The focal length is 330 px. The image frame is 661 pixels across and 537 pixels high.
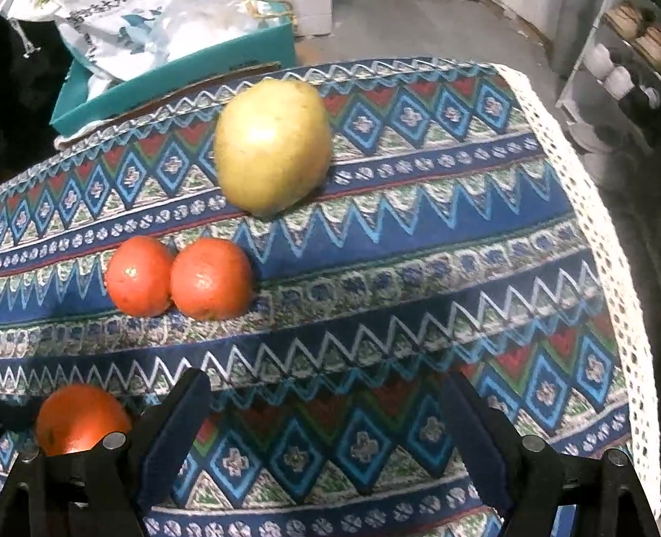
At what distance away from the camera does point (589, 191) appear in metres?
0.179

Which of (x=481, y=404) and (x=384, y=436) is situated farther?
(x=384, y=436)

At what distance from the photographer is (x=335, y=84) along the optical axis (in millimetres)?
229

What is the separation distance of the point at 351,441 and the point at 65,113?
533 millimetres

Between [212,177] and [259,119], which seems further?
[212,177]

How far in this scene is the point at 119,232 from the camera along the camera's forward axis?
210 millimetres

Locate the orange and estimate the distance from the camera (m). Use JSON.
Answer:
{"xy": [81, 418], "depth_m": 0.118}

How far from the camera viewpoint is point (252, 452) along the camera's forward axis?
154 mm

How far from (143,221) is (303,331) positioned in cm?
14.4

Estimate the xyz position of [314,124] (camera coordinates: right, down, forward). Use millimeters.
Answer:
(-8, -78, 166)

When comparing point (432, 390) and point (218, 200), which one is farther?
point (218, 200)

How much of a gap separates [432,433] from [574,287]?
122mm

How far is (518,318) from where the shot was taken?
0.165 m

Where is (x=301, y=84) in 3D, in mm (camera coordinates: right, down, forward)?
(-16, -103, 164)

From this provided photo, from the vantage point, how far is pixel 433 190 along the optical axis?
0.206 metres

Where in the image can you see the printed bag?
[91,11]

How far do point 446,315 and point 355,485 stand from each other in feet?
0.341

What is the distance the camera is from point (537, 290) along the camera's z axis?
0.167 metres

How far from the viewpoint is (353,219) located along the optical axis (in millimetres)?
205

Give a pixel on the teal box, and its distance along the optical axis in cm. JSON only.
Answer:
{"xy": [177, 70], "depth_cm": 32.0}
